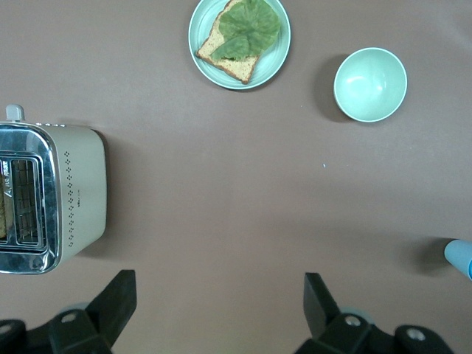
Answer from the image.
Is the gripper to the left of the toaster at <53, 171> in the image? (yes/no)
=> No.
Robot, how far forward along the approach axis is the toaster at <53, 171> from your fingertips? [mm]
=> Along where the gripper points, the separation between its tips and the toaster at <53, 171> is 286 mm.
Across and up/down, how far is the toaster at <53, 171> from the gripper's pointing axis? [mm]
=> The sideways and vertical offset from the gripper's axis to the toaster at <53, 171> is 281 mm left and 51 mm up.
